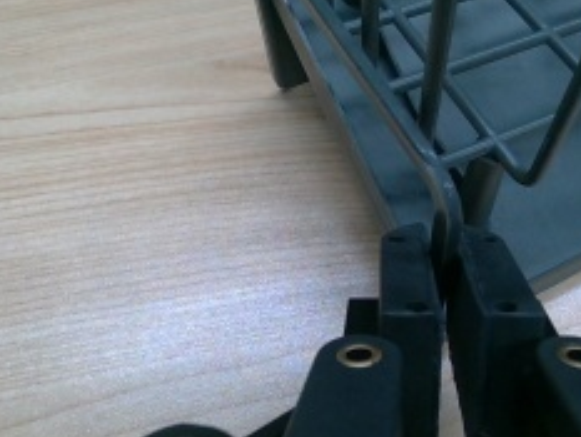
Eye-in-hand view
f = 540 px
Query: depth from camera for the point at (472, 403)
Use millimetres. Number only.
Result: 73
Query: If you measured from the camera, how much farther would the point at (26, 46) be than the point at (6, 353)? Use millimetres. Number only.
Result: 54
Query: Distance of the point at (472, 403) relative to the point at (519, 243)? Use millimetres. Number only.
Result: 46
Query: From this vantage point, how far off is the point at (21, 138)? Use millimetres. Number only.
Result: 169
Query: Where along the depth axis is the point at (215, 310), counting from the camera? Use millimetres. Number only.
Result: 134
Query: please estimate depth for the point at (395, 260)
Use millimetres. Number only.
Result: 87
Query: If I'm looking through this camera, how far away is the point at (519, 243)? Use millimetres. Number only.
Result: 107
